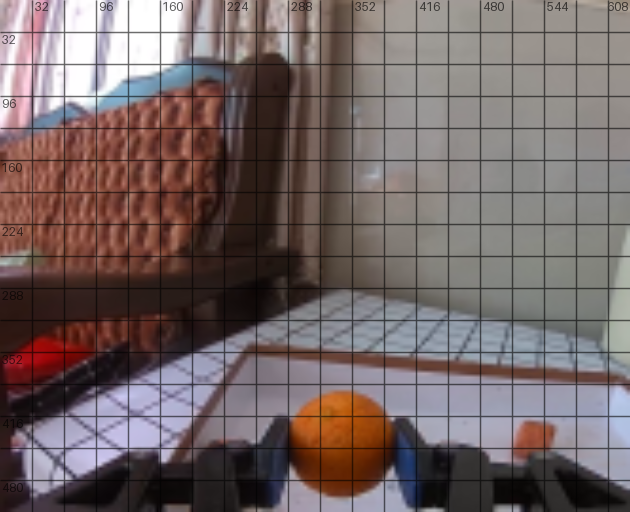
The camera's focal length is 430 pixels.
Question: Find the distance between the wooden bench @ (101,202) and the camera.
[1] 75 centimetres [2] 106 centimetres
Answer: 1

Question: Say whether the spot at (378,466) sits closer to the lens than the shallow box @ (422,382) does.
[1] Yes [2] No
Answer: 1

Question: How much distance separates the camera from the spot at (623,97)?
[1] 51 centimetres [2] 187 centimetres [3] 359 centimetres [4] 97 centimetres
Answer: 1

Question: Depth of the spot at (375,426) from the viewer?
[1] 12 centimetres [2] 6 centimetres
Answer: 1

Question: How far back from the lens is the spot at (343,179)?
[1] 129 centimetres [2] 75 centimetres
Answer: 2

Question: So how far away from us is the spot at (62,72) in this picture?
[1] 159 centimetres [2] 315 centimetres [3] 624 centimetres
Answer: 1

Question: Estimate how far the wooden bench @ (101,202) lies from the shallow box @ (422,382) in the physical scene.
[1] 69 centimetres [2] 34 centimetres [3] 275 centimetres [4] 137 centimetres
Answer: 1

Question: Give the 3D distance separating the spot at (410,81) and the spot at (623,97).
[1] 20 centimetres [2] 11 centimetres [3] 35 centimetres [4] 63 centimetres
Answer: 3

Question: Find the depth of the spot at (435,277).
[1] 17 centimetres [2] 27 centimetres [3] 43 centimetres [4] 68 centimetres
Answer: 4

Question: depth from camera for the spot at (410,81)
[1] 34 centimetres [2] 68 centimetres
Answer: 2

